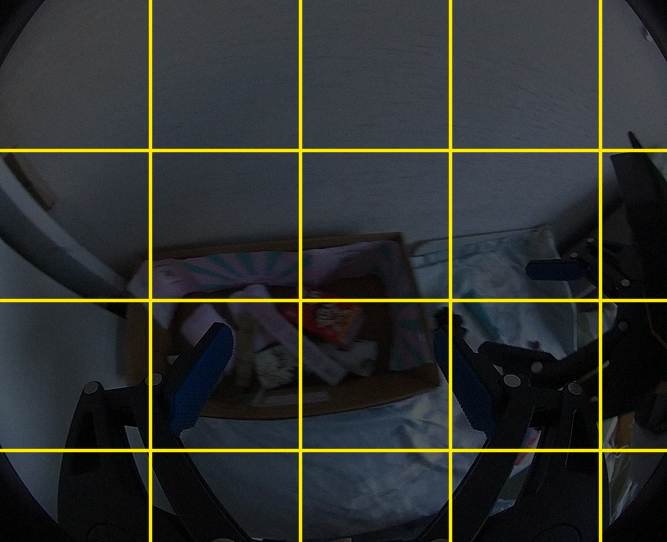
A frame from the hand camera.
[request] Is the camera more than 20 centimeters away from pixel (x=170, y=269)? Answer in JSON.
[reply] {"value": true}
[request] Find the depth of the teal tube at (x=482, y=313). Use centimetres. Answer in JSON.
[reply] {"value_cm": 35.9}
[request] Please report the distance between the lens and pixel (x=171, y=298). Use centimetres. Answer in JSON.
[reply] {"value_cm": 30.7}
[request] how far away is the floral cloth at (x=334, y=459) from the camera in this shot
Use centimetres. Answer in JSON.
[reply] {"value_cm": 26.5}
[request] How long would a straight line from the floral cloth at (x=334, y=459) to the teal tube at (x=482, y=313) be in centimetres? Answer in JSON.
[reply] {"value_cm": 31.0}
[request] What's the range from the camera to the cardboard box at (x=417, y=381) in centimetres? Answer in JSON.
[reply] {"value_cm": 25.7}
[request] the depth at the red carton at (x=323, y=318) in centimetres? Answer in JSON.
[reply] {"value_cm": 30.3}
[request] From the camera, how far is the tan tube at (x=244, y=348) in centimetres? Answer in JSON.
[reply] {"value_cm": 30.3}
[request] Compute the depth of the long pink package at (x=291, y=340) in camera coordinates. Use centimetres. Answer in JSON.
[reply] {"value_cm": 30.1}
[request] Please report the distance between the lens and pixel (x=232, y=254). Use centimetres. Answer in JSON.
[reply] {"value_cm": 27.7}
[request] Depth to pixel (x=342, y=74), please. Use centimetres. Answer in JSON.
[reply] {"value_cm": 14.4}
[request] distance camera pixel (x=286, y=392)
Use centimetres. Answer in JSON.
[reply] {"value_cm": 27.6}
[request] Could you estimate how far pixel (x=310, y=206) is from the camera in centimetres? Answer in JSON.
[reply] {"value_cm": 25.7}
